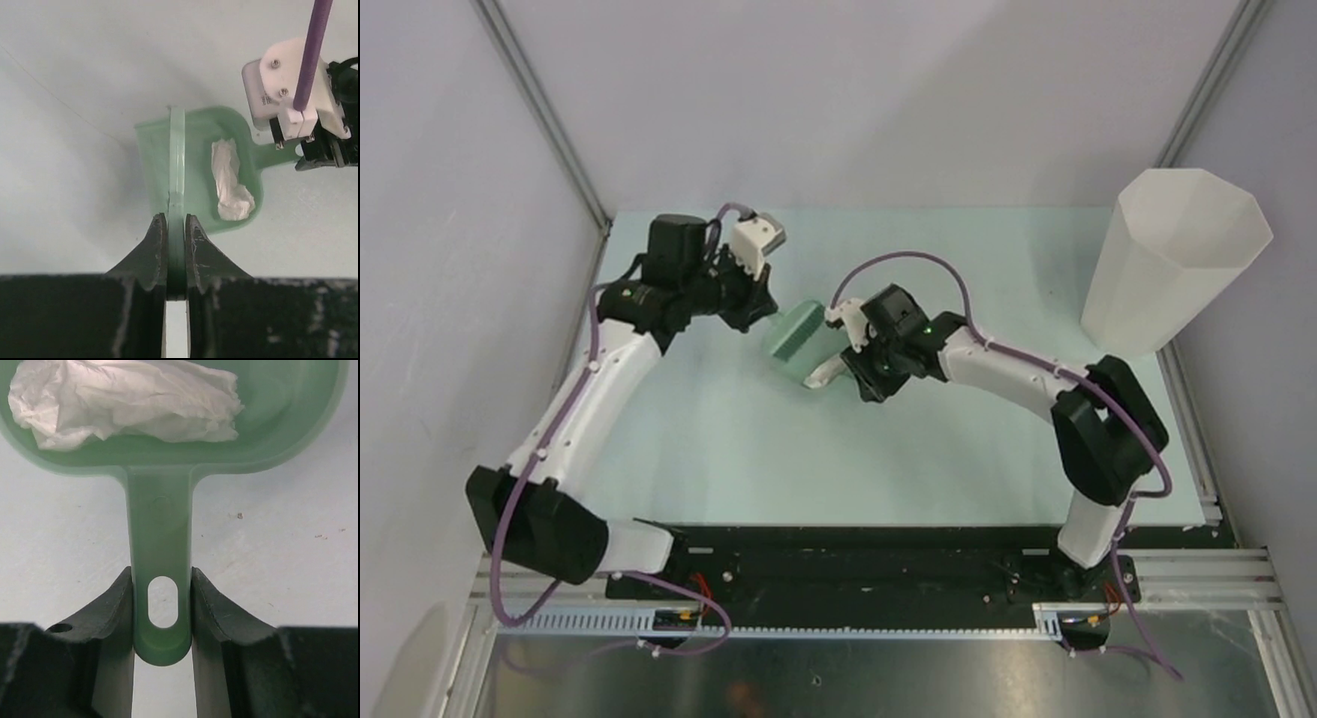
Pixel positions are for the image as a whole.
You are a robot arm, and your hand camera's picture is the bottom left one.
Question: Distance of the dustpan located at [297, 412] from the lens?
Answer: Depth: 5.3 inches.

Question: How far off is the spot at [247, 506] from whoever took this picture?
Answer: Approximately 8.3 inches.

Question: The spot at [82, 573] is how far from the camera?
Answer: Around 9.2 inches.

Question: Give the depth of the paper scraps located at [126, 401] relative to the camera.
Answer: Looks like 4.8 inches.

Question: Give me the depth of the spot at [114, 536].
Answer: 8.8 inches, roughly.

